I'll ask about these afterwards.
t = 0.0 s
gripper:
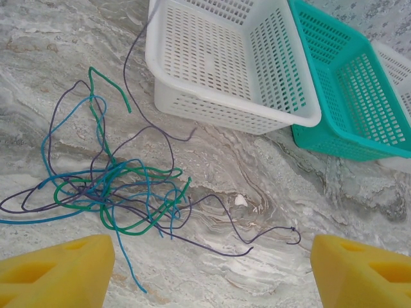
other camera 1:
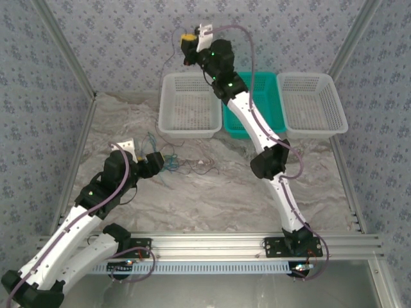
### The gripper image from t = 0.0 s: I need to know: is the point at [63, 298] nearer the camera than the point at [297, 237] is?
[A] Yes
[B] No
[A]

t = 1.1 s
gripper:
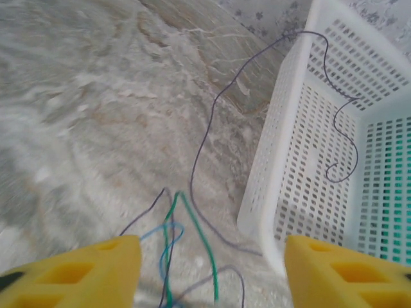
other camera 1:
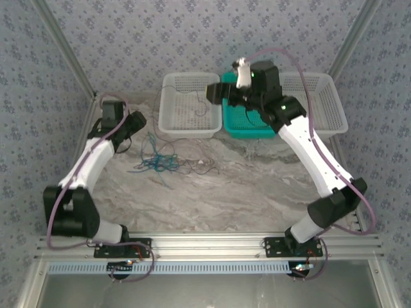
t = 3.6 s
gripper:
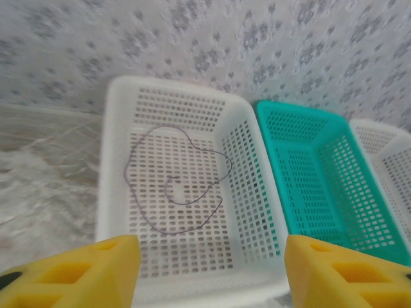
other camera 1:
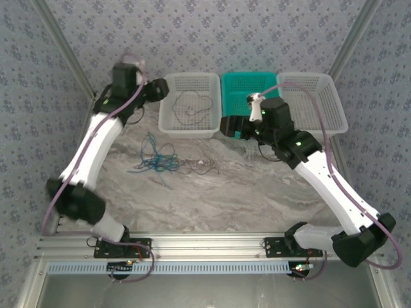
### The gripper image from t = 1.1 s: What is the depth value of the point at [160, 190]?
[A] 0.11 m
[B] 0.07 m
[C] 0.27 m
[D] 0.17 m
[C]

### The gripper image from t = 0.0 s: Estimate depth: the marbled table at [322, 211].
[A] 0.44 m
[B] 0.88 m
[A]

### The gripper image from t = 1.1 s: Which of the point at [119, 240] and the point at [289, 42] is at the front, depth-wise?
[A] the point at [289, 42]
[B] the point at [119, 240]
[B]

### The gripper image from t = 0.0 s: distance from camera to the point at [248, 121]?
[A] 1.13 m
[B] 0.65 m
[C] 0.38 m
[C]

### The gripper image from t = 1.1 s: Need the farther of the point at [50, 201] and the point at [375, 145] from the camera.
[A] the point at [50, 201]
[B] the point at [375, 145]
[B]

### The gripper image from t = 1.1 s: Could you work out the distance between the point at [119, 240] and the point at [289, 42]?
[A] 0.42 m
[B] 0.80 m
[A]

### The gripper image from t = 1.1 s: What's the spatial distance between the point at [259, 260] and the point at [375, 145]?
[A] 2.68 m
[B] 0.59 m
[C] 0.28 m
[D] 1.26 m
[C]

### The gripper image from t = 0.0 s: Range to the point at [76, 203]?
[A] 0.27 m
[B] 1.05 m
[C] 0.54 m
[A]

